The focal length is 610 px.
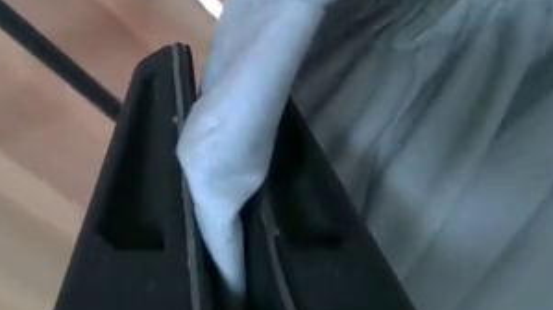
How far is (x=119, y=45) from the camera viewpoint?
0.84 m

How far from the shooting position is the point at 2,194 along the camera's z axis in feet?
3.10

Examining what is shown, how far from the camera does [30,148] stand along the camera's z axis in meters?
0.89

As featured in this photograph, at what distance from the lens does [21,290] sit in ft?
3.53

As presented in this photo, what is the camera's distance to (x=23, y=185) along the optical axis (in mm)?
931
